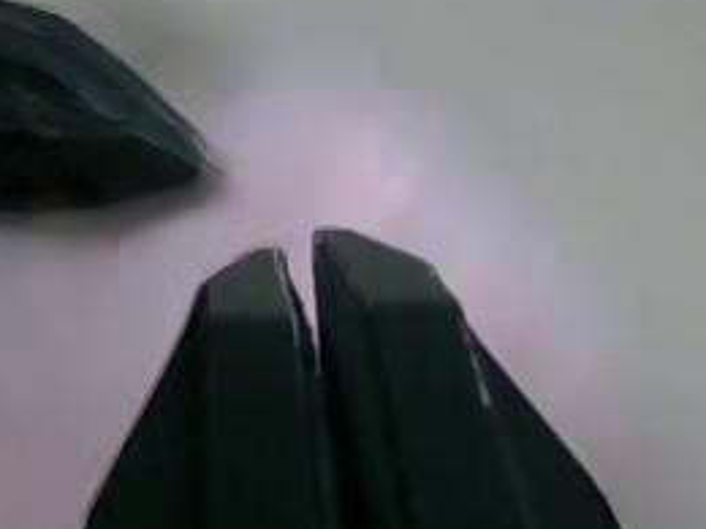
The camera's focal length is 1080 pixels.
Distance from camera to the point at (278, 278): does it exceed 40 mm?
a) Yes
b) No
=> a)
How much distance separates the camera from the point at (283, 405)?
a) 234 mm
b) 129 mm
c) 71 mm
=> c)
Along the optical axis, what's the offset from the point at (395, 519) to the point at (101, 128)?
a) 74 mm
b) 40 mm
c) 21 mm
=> a)
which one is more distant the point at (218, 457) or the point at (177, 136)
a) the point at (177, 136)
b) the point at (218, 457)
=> a)
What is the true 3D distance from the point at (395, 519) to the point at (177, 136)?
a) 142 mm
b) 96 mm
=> b)
